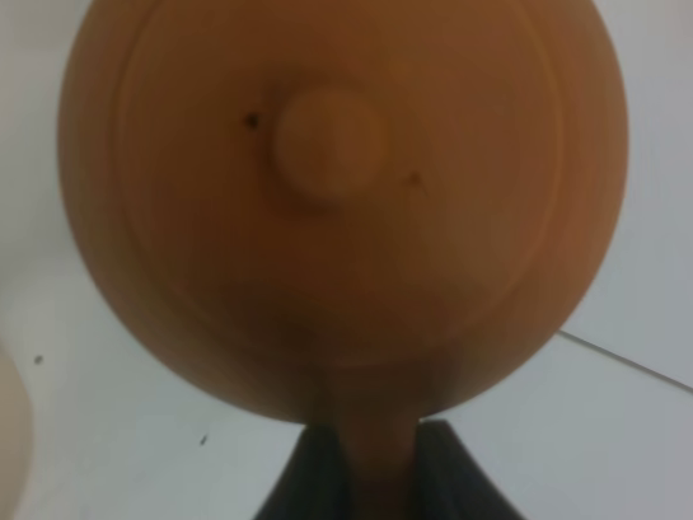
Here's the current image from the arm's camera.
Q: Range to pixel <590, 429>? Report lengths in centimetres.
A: 47.2cm
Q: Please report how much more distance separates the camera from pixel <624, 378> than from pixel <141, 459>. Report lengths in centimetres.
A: 17.7cm
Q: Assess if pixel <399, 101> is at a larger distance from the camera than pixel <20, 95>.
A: no
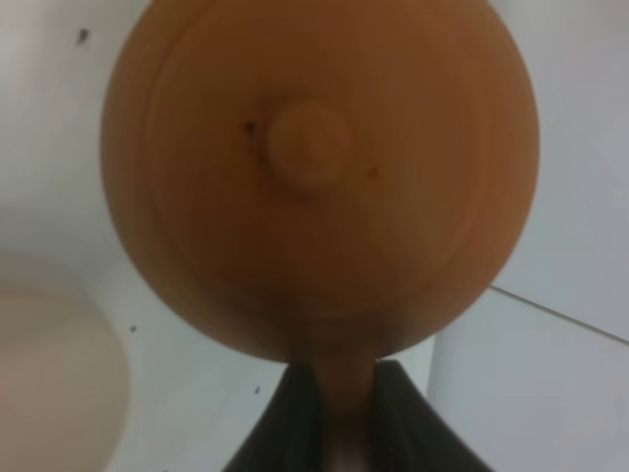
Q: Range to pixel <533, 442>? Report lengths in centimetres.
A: 48.3cm
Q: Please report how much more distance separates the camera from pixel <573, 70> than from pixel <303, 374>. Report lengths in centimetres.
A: 28.8cm
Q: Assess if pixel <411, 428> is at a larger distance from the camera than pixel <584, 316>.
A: no
